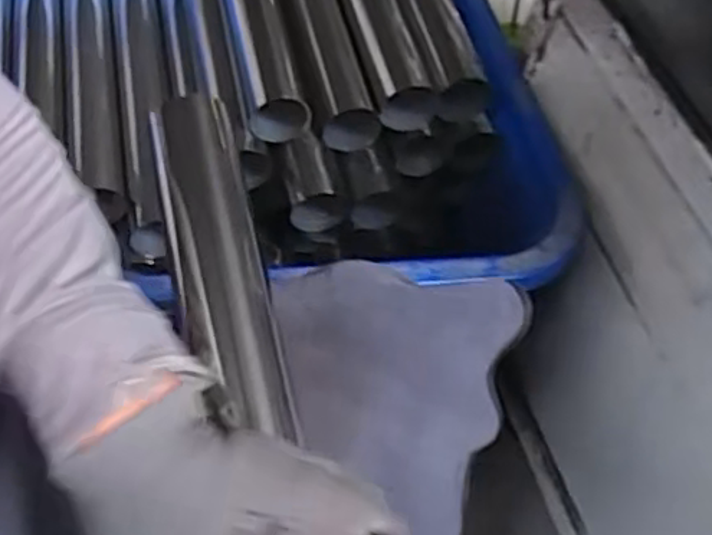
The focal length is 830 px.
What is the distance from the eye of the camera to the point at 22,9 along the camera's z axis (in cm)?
90.2

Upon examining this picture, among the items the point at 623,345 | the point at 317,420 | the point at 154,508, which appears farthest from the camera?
the point at 623,345

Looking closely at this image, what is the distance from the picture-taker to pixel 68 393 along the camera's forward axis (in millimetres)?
331

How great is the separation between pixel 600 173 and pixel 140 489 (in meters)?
0.528

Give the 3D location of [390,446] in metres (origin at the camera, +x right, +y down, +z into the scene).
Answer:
(0.017, 0.095, 0.445)

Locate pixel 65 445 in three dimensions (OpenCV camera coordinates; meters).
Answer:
(-0.118, 0.072, 0.329)

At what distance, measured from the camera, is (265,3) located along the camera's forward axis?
81.6cm

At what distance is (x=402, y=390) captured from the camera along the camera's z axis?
1.487 feet

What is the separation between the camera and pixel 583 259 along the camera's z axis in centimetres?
71.5

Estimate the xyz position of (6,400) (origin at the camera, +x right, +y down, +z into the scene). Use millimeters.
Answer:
(-197, 75, 452)

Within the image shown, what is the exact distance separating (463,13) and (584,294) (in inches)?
13.39

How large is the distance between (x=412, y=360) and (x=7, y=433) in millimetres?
227

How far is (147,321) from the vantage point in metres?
0.367

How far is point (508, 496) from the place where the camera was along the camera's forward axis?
0.933 m

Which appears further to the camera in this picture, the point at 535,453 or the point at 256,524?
the point at 535,453

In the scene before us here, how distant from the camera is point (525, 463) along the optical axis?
0.931m

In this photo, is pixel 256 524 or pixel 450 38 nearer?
pixel 256 524

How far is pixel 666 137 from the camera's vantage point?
649mm

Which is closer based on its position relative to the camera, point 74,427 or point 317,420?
point 74,427

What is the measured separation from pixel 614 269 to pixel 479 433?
0.233 m

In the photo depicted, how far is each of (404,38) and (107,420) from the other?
0.661 m

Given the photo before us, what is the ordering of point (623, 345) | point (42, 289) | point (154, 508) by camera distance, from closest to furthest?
point (154, 508) < point (42, 289) < point (623, 345)

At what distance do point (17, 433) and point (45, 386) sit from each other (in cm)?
12.9
